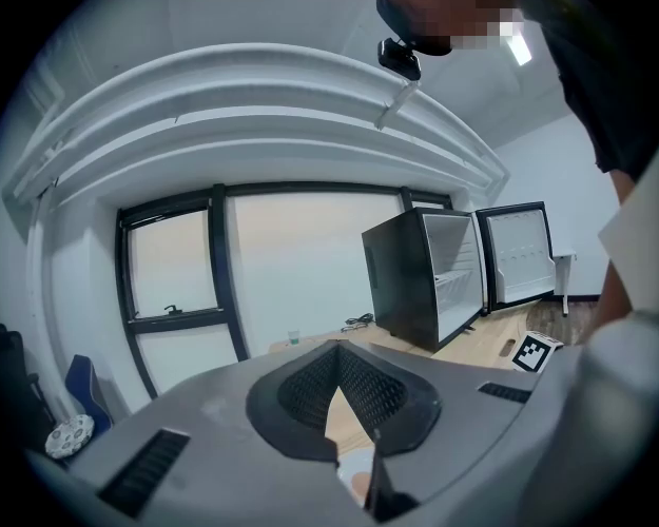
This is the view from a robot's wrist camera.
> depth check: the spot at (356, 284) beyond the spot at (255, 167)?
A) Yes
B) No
A)
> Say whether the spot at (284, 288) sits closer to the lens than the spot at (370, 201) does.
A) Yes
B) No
A)
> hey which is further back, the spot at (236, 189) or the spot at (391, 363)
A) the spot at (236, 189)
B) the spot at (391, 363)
A)
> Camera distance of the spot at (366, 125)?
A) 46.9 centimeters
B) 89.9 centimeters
B)
